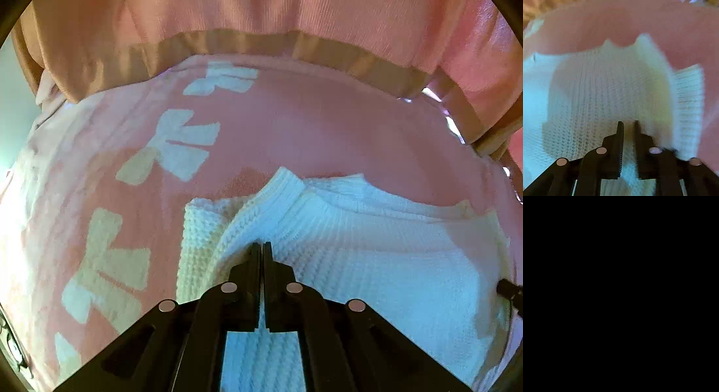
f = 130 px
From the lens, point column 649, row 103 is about 12 cm away.
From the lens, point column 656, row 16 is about 19 cm away.
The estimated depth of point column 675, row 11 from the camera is 19 cm.
